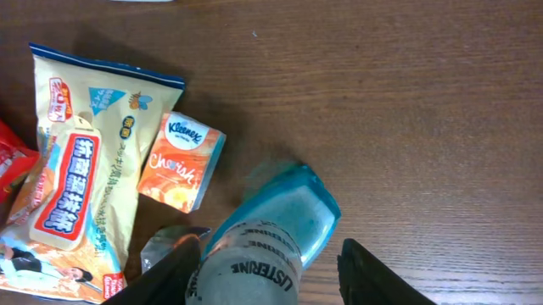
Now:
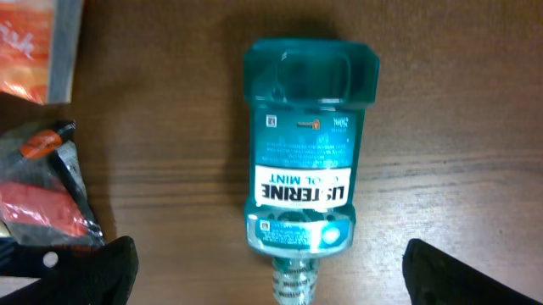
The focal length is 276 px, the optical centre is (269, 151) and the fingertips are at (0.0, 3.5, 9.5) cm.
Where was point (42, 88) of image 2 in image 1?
[190, 202]
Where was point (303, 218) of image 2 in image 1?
out of view
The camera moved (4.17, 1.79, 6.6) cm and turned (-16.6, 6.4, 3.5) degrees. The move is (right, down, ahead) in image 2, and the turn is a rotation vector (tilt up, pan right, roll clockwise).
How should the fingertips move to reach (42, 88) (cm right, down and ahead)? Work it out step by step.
Same point in image 1: (190, 202)
Lens distortion: small
Corrected for the turn = (190, 202) rotated by (16.6, -6.4, -3.5) degrees = (158, 128)
Parallax in x = 158 − 42 = 116 px
Pixels from centre = 158 − 269 = -111 px
Depth = (focal length × move right − pixels from centre × move ahead) ÷ parallax = (276 × 4.17 − (-111) × 6.6) ÷ 116 = (1150.92 − (-732.6)) ÷ 116 = 1883.52 ÷ 116 = 16.2 cm
Right of the camera ≈ -13.5 cm
Down from the camera ≈ -3.8 cm
From the fingertips = (right, down, depth) − fingertips = (-13.5, -3.8, 16.2) − (0.0, 3.5, 9.5) = (-13.5, -7.3, 6.7) cm
Would closing now pinch that exact spot? no
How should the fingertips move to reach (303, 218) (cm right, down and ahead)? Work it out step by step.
Same point in image 1: out of view, so can't triangulate
Estimated depth ≈ 16.6 cm
Right of the camera = (x − centre x) × depth ÷ focal length = (303 − 269) × 16.6 ÷ 276 = 2.0 cm
Down from the camera = (y − centre y) × depth ÷ focal length = (218 − 151) × 16.6 ÷ 276 = 4.0 cm
From the fingertips = (right, down, depth) − fingertips = (2.0, 4.0, 16.6) − (0.0, 3.5, 9.5) = (2.0, 0.5, 7.1) cm
Would closing now pinch that exact spot? no
